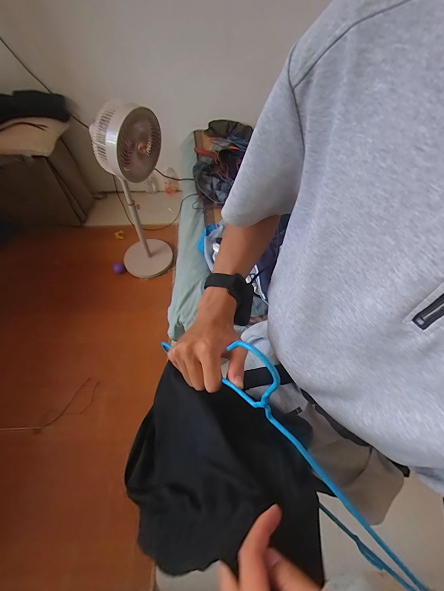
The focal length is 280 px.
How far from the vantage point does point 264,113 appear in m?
0.289

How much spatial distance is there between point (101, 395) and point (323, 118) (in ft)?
4.906

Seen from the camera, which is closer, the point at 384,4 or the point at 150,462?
the point at 384,4

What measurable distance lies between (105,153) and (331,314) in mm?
1150

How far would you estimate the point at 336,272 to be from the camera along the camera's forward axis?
10.72 inches

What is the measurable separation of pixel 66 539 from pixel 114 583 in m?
0.251

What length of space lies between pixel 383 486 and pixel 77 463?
50.50 inches

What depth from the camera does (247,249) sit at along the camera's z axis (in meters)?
0.432

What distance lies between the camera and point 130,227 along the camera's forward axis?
1977 mm

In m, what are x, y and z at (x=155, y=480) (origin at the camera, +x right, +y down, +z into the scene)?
(-0.092, 0.257, 0.389)

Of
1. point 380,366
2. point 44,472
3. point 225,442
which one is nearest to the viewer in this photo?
point 380,366

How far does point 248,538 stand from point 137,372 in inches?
55.37

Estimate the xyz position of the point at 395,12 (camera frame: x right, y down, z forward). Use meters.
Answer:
(0.110, -0.179, 0.177)

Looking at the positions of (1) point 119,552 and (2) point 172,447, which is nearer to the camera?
(2) point 172,447

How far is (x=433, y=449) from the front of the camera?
23.9 centimetres

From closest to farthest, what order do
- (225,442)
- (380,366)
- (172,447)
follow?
1. (380,366)
2. (225,442)
3. (172,447)

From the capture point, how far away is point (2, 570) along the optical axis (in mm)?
1001

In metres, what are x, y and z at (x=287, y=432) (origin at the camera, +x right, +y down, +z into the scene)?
(0.066, 0.138, 0.280)

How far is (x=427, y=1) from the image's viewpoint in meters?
0.165

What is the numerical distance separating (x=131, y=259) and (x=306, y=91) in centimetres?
165.5

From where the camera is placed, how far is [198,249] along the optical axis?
130.7cm

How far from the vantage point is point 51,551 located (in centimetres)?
105.4

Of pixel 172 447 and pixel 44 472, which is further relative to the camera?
pixel 44 472
